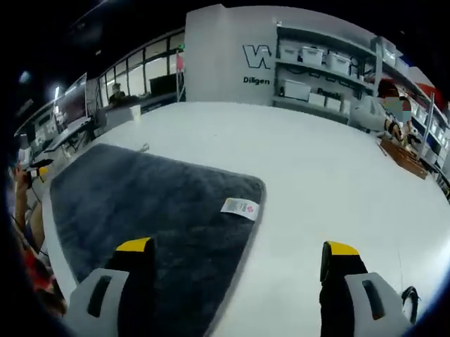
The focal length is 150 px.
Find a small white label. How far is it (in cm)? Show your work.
Position in the image: (244, 207)
Endpoints: (224, 203), (257, 212)
Size in the image = √((257 - 224)² + (212 - 203)²) = 34 px
Actual size ≈ 5.0 cm
Distance = focal length · actual size / size in the image = 150 · 5.0 / 34 = 22.1 cm
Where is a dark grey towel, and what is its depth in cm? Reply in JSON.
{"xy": [116, 196], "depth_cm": 21.9}
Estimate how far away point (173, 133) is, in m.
0.480
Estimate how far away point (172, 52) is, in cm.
260.3
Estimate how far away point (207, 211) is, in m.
0.203
